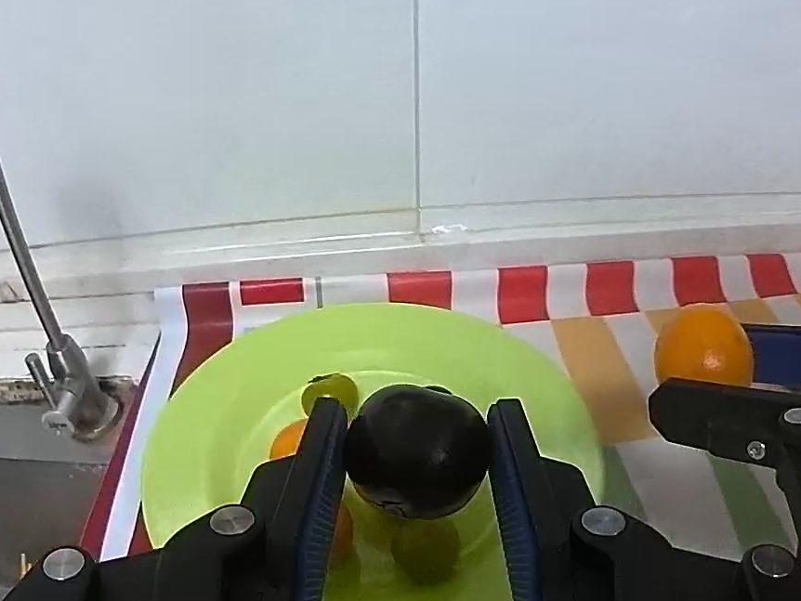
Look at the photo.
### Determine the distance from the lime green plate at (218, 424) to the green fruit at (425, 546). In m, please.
The 3D distance between the lime green plate at (218, 424) and the green fruit at (425, 546) comes to 0.13 m.

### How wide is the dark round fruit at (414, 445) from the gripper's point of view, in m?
The physical width of the dark round fruit at (414, 445) comes out to 0.03 m.

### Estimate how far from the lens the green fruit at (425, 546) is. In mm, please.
The camera is separated from the green fruit at (425, 546) by 204 mm.

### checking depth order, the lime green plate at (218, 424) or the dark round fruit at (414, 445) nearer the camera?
Of the dark round fruit at (414, 445) and the lime green plate at (218, 424), the one nearer the lens is the dark round fruit.

